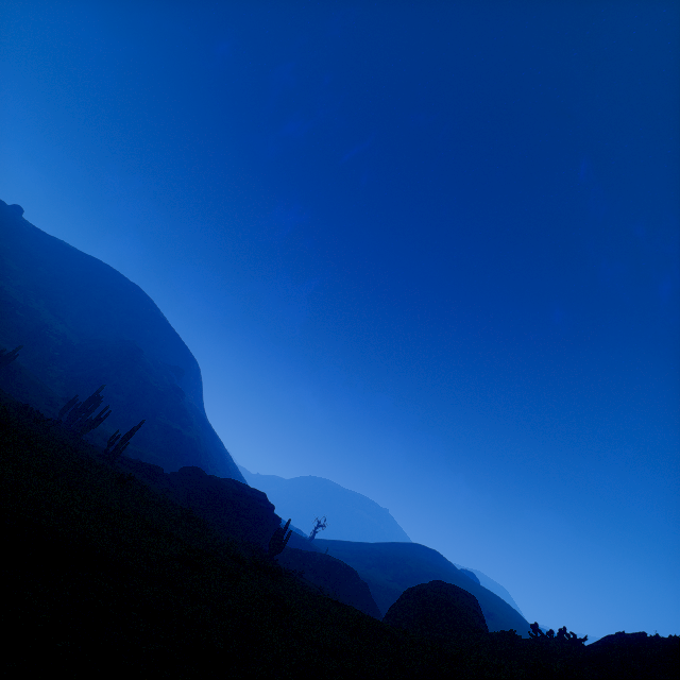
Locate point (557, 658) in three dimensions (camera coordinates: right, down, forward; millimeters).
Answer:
(6441, 9432, 10078)

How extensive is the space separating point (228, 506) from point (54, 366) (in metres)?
50.5

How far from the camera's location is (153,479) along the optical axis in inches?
1368

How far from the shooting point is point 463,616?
59.9 ft

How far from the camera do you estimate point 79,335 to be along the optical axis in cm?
7925

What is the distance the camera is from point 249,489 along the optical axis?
133ft

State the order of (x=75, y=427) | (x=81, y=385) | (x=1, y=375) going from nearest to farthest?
(x=75, y=427)
(x=1, y=375)
(x=81, y=385)

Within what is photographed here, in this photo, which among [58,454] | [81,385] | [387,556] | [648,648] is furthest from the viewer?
[387,556]

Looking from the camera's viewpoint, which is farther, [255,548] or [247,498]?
[247,498]

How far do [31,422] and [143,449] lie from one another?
48304 mm

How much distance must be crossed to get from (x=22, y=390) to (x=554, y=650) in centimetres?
5610

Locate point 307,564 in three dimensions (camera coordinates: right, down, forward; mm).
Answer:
(-4006, 27780, 42031)

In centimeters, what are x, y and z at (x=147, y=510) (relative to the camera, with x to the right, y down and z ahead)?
(-682, 603, 1203)

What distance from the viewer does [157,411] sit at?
73.3 m

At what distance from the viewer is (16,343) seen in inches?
2312

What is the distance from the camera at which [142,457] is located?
58281mm

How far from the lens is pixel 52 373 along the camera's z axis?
60094mm

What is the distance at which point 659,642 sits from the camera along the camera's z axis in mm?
9531

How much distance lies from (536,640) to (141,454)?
6246cm

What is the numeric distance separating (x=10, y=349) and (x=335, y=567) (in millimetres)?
61610

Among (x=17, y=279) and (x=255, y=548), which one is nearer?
(x=255, y=548)

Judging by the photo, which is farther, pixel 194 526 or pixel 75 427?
pixel 75 427

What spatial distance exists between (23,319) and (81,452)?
64.2m
